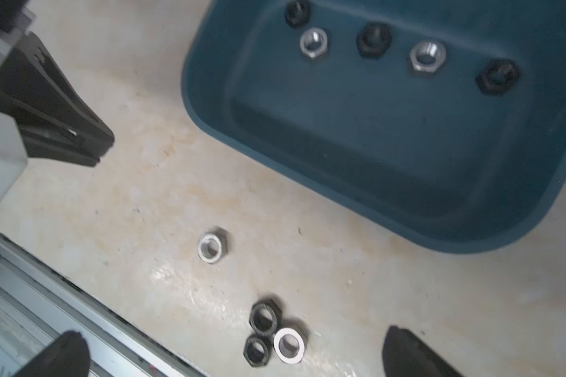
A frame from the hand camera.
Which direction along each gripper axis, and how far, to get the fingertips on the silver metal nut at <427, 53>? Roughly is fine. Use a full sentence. Seen from the gripper's frame, the fingertips reach the silver metal nut at <427, 53> by moving 0.15 m right, 0.05 m up and 0.19 m forward.
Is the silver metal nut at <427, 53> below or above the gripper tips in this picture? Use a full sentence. In the picture, the silver metal nut at <427, 53> is above the gripper tips.
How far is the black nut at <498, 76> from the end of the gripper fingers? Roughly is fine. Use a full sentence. Right now, the black nut at <498, 76> is 0.25 m from the gripper tips.
